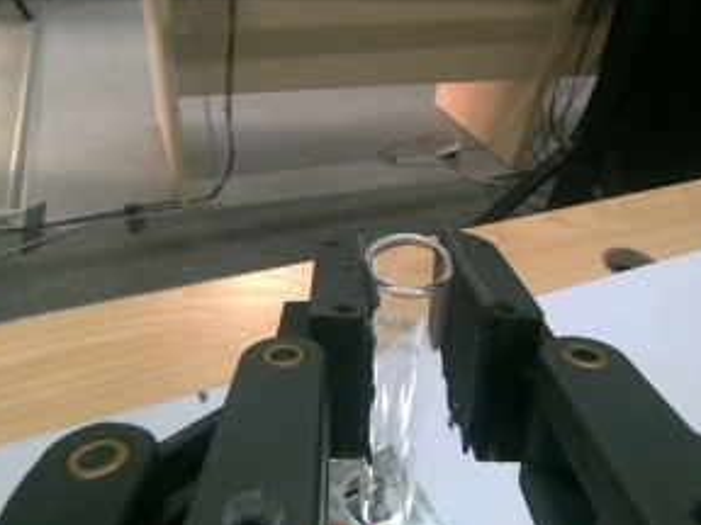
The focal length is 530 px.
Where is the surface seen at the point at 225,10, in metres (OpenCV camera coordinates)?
(-0.300, -0.603, 1.263)

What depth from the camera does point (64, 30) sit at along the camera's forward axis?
8.708 ft

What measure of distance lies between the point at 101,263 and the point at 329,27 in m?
0.85

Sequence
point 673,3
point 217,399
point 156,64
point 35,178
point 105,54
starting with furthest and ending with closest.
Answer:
point 105,54 → point 35,178 → point 156,64 → point 673,3 → point 217,399

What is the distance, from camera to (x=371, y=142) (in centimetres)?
197.6

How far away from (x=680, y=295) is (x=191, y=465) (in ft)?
1.30

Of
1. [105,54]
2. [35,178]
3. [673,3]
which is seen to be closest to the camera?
[673,3]

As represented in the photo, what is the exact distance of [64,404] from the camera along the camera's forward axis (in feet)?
0.92

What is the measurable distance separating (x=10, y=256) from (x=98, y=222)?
231 mm

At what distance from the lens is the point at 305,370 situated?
70 mm

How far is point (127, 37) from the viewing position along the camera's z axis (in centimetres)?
263.7

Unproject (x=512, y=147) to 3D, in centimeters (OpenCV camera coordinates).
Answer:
(56.9, -40.6, 186.4)

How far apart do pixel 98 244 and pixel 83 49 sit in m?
1.56

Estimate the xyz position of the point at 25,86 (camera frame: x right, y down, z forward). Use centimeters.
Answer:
(-130.5, -70.8, 210.5)

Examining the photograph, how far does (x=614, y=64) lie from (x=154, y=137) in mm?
1467

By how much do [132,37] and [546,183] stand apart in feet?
7.12

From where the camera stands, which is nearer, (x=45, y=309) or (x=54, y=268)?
(x=45, y=309)

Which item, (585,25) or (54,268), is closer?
(54,268)

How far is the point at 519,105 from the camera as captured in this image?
1.79m

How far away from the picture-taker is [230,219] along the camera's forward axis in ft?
4.99

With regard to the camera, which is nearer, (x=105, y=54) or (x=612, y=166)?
(x=612, y=166)

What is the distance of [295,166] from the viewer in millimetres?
1789

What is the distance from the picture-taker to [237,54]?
4.414 feet
